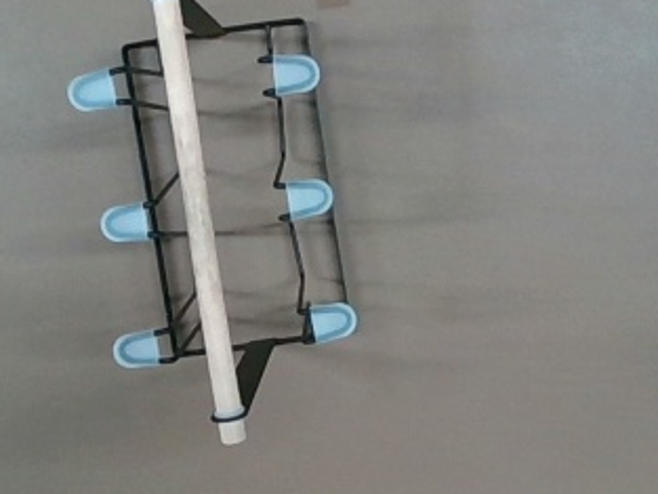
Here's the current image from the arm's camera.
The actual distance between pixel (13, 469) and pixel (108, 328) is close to 13.3 cm.
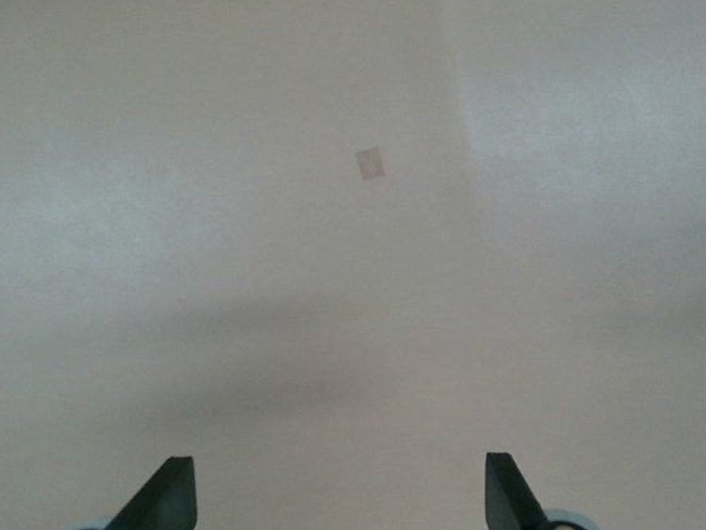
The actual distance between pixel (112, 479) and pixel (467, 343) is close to 43.5 cm.
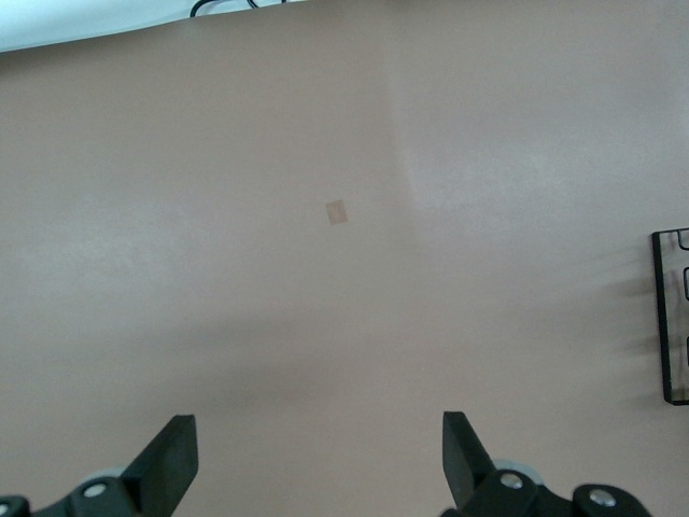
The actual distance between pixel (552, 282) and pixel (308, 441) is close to 39.0 cm.
